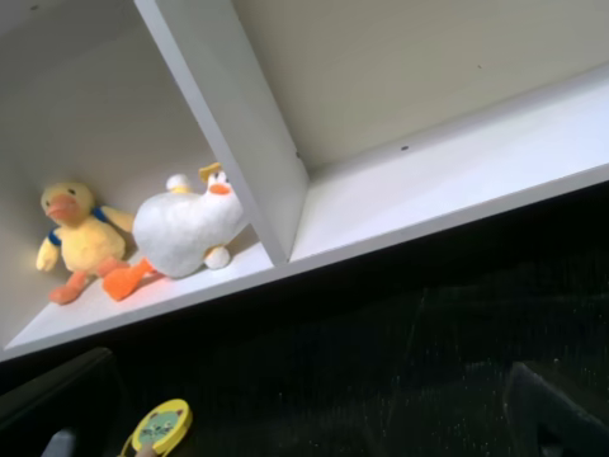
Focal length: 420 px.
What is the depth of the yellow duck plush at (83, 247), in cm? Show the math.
Actual span ≈ 11.6 cm
Opposite edges: (81, 291), (88, 188)
Span in the image = √((88 − 81)² + (291 − 188)²) = 103 px
Depth = focal length × actual span ÷ span in the image = 420 × 11.6 ÷ 103 = 47.3 cm
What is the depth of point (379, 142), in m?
0.479
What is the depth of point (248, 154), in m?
0.325
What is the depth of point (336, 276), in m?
0.452
